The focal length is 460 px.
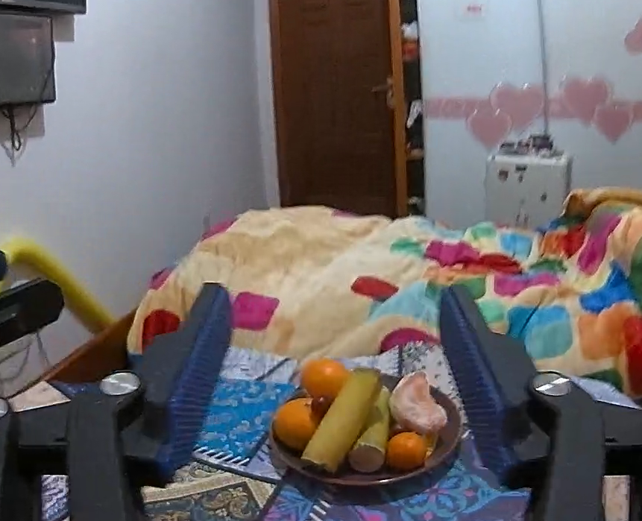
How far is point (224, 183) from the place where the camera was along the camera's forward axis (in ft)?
8.462

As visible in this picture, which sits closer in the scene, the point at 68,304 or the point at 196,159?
the point at 68,304

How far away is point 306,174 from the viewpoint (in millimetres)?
2998

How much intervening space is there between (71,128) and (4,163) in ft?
1.093

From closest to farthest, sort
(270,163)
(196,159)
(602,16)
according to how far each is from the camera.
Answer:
(602,16) < (196,159) < (270,163)

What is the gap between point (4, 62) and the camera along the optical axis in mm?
1018

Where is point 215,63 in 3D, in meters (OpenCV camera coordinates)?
(-0.598, -1.074, 2.349)

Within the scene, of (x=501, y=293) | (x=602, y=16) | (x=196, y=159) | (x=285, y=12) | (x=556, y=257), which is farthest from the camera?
(x=285, y=12)

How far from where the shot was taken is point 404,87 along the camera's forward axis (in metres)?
2.082

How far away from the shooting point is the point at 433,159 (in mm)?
2179

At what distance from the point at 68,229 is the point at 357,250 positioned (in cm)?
106.4

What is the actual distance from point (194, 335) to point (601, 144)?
7.587 ft

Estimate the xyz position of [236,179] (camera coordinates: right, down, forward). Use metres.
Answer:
(-0.511, -0.483, 2.730)

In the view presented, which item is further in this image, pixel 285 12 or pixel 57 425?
pixel 285 12

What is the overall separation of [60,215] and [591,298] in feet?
5.166

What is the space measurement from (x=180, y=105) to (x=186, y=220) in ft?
1.862

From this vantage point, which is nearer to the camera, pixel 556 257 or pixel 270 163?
pixel 556 257

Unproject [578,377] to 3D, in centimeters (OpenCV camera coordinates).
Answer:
(38.6, 19.3, 61.2)

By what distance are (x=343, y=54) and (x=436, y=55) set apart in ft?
2.716

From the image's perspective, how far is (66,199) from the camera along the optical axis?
1.450 meters

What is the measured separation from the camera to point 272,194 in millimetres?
3128

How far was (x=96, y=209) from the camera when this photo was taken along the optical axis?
1.608m

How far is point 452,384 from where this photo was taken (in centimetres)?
59.5
